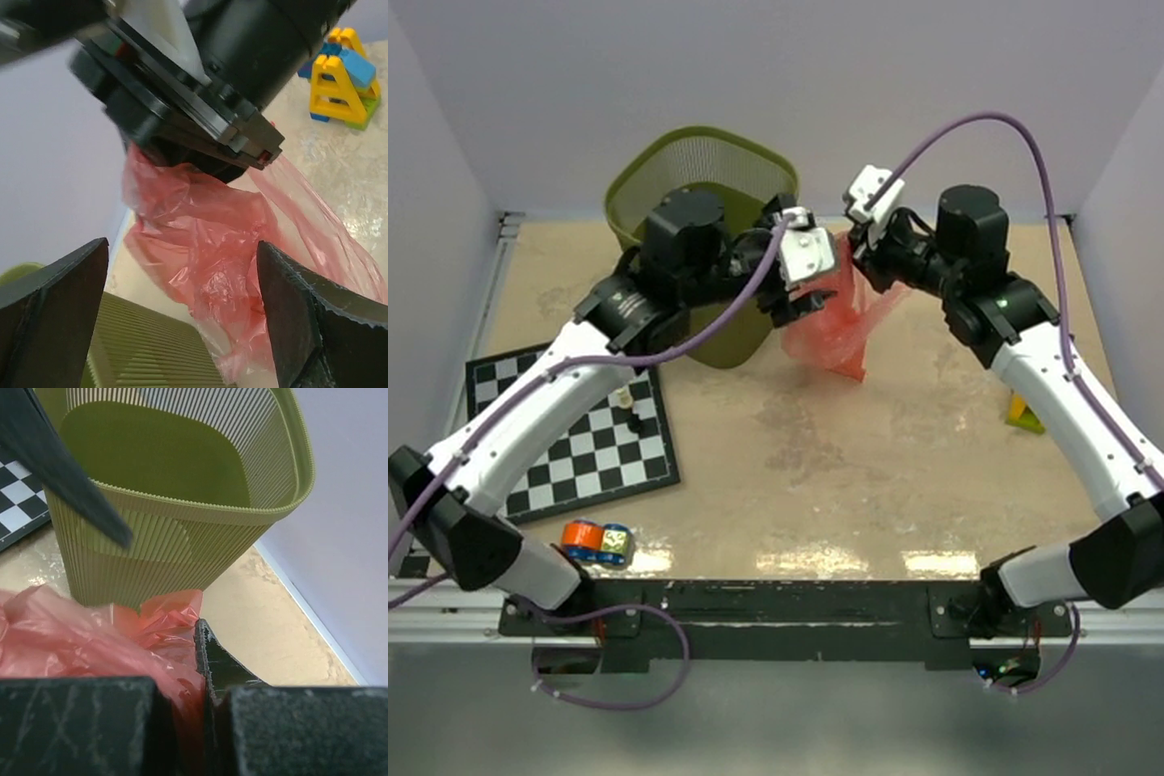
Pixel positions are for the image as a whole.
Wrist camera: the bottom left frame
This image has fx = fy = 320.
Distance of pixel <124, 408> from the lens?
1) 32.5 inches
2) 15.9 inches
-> 2)
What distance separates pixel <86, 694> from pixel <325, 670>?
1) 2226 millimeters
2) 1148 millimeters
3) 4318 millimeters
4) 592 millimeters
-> 4)
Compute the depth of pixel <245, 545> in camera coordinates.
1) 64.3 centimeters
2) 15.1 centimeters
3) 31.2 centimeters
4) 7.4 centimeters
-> 3)
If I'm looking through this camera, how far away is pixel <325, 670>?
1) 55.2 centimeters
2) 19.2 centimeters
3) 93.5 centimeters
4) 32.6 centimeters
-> 1)
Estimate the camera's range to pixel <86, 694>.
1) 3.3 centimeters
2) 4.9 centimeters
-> 1)
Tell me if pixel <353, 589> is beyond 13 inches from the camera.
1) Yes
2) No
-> 1)
